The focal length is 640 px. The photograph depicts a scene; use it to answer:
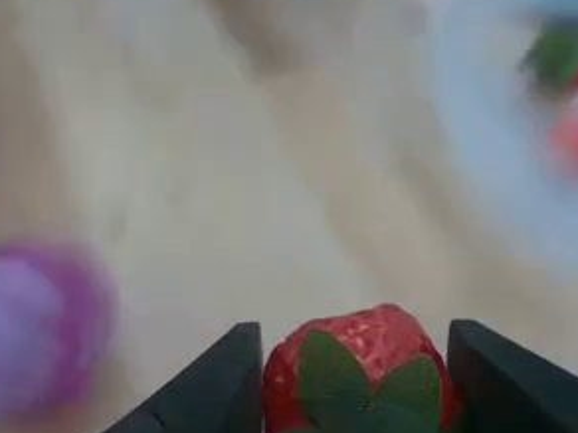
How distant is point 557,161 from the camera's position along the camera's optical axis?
11.57 inches

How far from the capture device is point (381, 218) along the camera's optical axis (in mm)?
271

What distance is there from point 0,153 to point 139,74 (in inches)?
2.98

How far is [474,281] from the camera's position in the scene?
0.260 metres

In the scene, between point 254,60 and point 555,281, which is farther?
point 254,60

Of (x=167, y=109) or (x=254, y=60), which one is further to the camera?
(x=254, y=60)

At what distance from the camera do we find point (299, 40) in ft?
1.118

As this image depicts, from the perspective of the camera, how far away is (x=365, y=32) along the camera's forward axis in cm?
36.0

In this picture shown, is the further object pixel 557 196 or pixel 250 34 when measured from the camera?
pixel 250 34

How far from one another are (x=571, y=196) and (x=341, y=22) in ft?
0.586

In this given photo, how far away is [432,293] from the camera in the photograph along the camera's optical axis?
9.90 inches

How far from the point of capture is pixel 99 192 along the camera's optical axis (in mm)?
247

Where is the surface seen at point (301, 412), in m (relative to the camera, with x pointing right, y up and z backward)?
(0.002, -0.029, -0.094)

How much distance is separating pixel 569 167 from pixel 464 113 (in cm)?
6.5

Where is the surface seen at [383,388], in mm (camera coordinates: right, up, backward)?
(13, -25, -91)

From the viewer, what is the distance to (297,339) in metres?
0.101

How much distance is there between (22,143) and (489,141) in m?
0.183

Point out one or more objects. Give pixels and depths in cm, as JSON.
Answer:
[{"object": "red strawberry", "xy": [365, 350], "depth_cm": 9.6}]
